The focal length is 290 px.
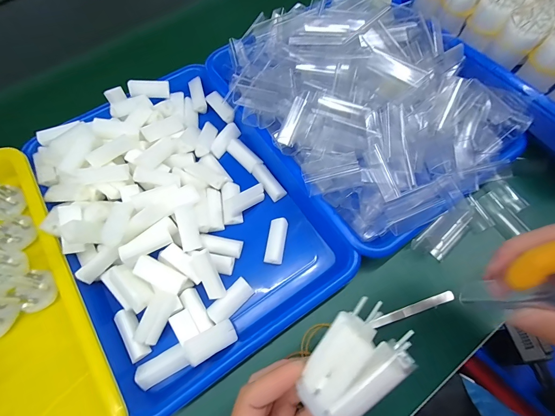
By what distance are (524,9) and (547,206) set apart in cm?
21.5

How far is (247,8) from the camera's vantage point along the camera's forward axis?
6.378 ft

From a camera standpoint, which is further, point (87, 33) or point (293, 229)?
point (87, 33)

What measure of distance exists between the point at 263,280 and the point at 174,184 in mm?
133

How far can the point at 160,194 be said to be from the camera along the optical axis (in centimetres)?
29.1

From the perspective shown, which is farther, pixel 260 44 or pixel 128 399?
pixel 260 44

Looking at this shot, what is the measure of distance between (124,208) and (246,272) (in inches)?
5.30

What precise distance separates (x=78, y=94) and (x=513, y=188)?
73.82 inches

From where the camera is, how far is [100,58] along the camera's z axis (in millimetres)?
1623

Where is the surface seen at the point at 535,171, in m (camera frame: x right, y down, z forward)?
(0.300, -0.042, 0.341)

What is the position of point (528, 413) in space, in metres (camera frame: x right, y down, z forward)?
(0.400, 0.327, 0.466)

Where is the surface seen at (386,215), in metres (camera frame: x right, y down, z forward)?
(0.113, 0.008, 0.302)

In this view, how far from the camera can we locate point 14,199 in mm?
312

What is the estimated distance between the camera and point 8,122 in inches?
49.01

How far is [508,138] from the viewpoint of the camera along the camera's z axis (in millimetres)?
333

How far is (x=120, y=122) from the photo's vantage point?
0.331 meters

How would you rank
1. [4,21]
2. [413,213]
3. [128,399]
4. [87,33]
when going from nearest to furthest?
[128,399]
[413,213]
[4,21]
[87,33]

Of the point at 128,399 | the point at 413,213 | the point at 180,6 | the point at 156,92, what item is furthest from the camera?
the point at 180,6

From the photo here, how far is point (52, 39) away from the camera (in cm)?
141.6

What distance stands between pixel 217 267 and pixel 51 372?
0.228m

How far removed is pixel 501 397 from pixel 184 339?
0.543 meters

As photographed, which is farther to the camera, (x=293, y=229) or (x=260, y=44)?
(x=260, y=44)

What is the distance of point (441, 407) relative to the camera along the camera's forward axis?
38.3 cm
